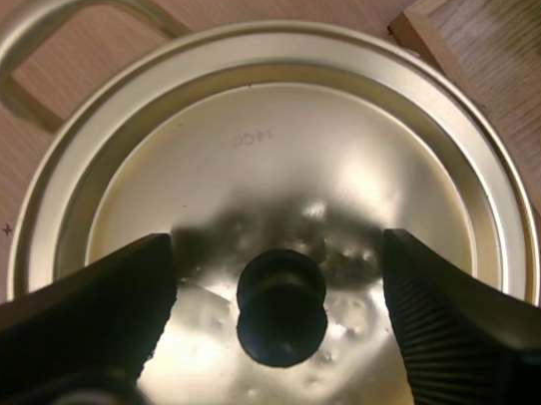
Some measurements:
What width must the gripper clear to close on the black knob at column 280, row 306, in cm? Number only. 2.3
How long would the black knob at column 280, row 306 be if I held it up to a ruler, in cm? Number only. 3.4
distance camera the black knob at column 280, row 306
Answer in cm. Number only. 9.9
